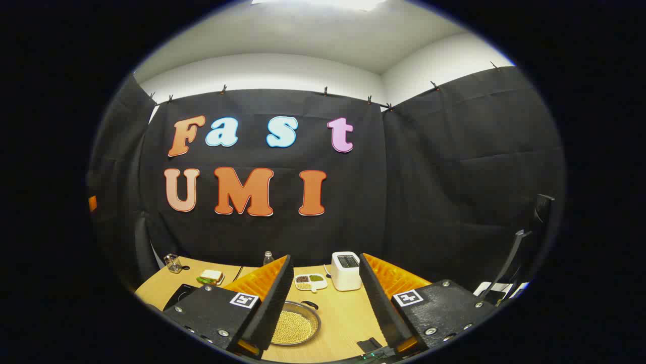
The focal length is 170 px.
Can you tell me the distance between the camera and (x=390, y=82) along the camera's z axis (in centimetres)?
146.6

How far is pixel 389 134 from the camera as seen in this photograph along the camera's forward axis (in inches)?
43.64

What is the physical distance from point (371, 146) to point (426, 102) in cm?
54.8

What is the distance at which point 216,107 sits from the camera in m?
0.791

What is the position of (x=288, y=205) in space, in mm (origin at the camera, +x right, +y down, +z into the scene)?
(-196, 121, 897)

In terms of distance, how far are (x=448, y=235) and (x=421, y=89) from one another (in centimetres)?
144.4

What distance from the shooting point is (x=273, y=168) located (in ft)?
2.899

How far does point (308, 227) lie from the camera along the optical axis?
3.018 feet

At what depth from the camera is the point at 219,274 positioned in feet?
1.826

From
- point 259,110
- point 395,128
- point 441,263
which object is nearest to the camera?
point 441,263

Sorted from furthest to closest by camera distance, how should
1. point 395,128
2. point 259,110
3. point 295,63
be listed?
point 295,63 → point 395,128 → point 259,110

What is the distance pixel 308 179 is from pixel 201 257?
0.916 metres

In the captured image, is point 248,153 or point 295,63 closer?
point 248,153

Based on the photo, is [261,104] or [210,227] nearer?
[210,227]

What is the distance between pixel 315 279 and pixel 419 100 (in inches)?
54.24

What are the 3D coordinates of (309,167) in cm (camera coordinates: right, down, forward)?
(-8.5, -12.2, 94.2)

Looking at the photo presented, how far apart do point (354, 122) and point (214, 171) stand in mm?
983

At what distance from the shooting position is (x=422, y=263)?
704 millimetres

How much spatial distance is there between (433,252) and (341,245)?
568 mm

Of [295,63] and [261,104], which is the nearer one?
[261,104]

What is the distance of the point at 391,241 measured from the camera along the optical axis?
962 millimetres

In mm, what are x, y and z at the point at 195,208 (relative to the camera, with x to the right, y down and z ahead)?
(-761, 147, 733)

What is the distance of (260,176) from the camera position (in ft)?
2.811
